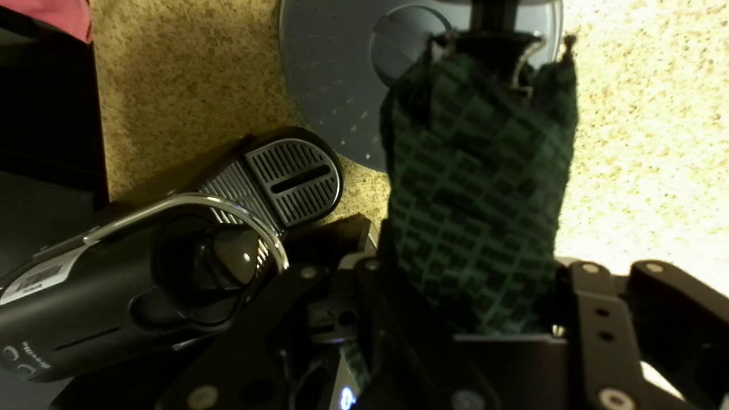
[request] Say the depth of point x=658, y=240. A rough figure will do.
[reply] 18 inches.
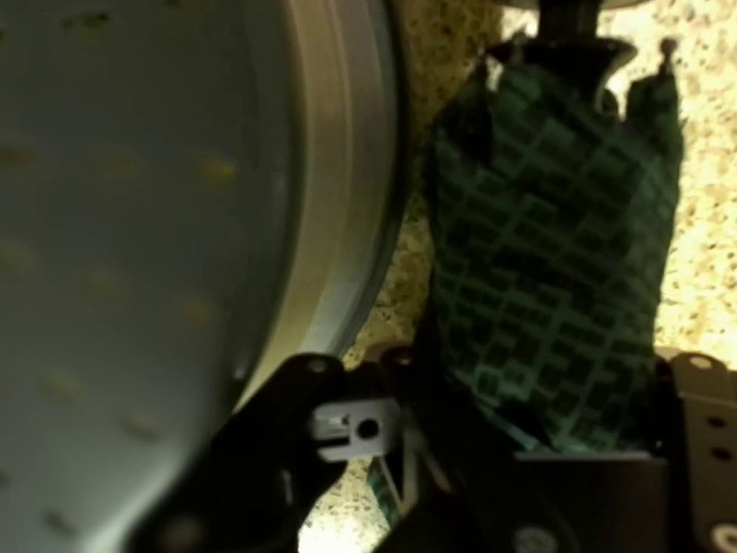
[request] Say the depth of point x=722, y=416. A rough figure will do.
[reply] 4 inches.
